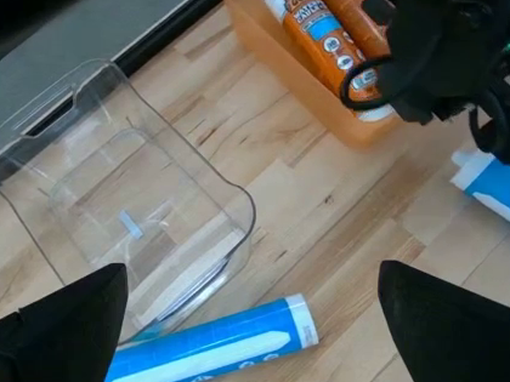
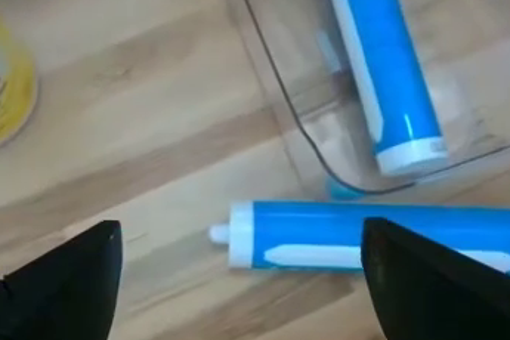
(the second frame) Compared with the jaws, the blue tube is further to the right in the image.
